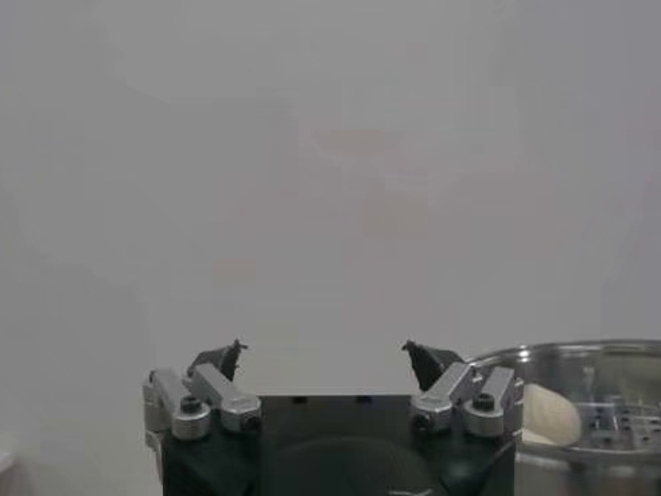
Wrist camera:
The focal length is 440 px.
Prompt: Calculate the distance from the surface at (494, 88) to the surface at (315, 369).
Response: Approximately 50.4 centimeters.

Prompt: Could you estimate how far the surface at (493, 74) is from the camera?
Response: That's 67.3 centimeters.

Prompt: how far away is the surface at (494, 88) from the camera in this shot
Response: 67.7 centimeters, roughly.

Prompt: Give me the depth of the surface at (151, 39).
Response: The camera is 61.7 centimeters from the surface at (151, 39).

Prompt: Given 200 centimeters, is the surface at (562, 301) nearer the camera than that? Return a boolean.
Response: true

